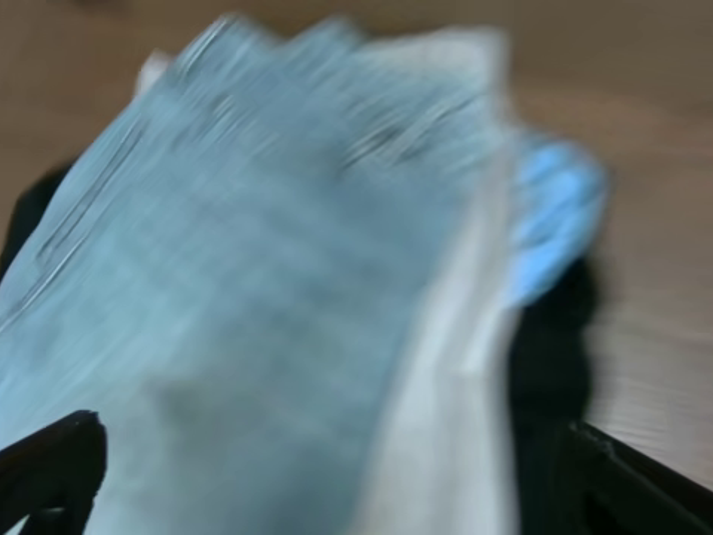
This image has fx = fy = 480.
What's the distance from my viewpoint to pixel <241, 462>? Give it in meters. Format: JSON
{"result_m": 0.229}
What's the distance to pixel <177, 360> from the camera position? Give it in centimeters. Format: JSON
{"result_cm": 24.9}
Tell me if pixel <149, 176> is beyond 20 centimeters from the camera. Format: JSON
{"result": true}
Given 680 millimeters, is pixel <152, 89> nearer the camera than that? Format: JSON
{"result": true}
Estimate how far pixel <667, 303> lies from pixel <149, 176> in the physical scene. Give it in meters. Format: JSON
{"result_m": 0.329}
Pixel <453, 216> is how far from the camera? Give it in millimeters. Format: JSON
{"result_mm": 279}
